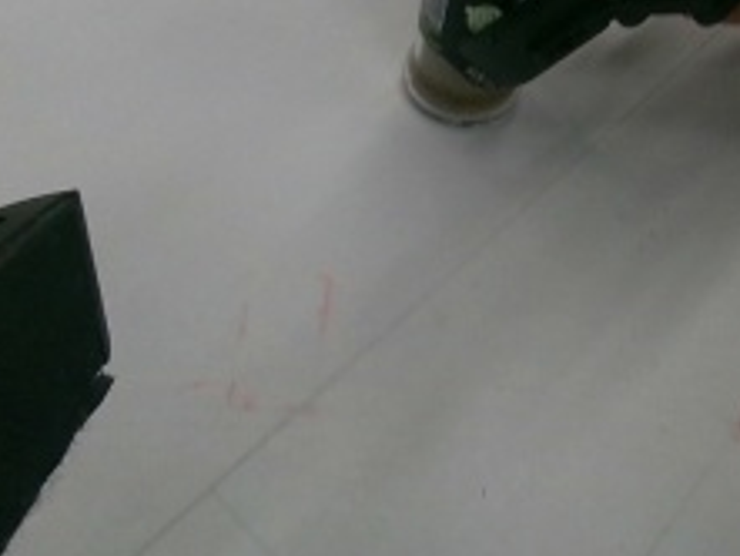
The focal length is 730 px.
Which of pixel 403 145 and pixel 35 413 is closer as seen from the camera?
pixel 35 413

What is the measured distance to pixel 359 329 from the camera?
0.209 meters

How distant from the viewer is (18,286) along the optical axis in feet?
0.244

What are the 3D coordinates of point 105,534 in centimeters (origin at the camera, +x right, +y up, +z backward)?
(-6.3, -6.1, -17.7)

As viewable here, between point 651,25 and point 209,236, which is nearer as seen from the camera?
point 209,236

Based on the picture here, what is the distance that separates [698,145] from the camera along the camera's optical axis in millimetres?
257

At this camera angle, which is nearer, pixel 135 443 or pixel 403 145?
pixel 135 443

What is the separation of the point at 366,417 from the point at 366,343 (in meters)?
0.022

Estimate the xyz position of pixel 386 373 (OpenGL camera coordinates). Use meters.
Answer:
(0.005, -0.027, -0.203)

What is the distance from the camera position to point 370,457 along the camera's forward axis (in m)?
0.191

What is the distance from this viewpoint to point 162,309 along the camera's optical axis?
0.208 metres

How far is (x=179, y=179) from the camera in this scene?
0.761 ft

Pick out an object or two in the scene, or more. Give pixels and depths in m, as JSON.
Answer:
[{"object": "jar", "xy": [473, 15], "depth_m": 0.210}]

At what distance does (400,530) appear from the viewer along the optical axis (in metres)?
0.182

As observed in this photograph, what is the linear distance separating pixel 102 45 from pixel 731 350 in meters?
0.231

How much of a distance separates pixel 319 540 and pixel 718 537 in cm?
10.5

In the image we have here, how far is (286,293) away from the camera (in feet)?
0.702

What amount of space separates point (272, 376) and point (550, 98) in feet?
0.475
